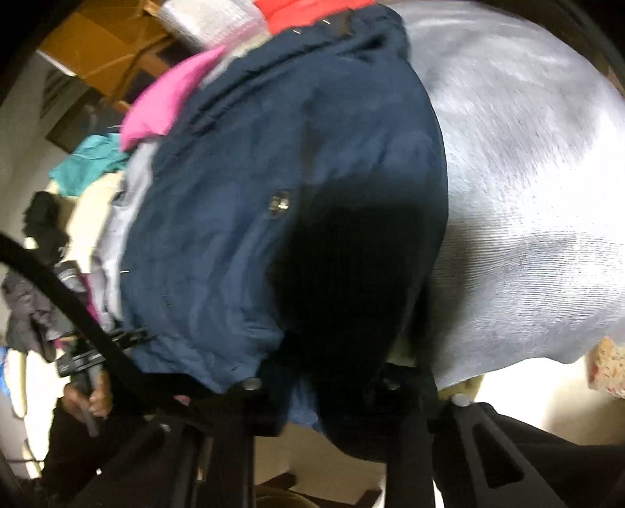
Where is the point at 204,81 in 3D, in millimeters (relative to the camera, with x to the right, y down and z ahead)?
(-366, -624, 524)

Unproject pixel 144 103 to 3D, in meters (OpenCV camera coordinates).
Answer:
(-0.560, -0.557, 0.474)

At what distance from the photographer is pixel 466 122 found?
0.077 meters

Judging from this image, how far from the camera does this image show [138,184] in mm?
614

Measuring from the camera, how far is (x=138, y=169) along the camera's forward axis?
618 millimetres

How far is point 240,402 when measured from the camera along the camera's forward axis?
7.3cm

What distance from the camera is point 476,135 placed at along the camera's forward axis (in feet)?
0.244

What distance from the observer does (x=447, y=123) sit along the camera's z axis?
0.271 ft

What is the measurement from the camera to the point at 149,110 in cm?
46.7

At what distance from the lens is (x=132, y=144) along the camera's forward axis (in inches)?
24.03

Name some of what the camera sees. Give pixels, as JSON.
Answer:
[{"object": "grey cloth", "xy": [527, 195]}]
